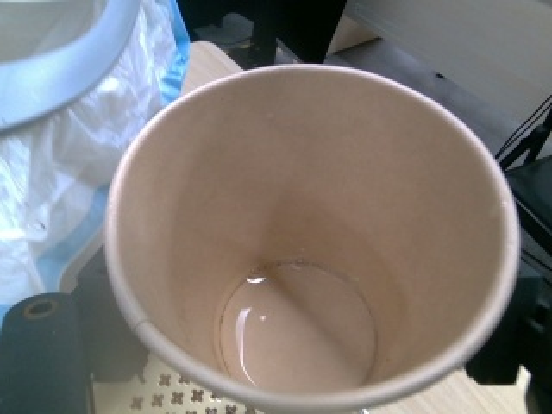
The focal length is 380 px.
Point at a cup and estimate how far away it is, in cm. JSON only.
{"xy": [313, 228], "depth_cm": 14.7}
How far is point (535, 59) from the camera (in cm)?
119.6
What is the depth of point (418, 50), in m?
1.52
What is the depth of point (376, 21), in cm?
161.7
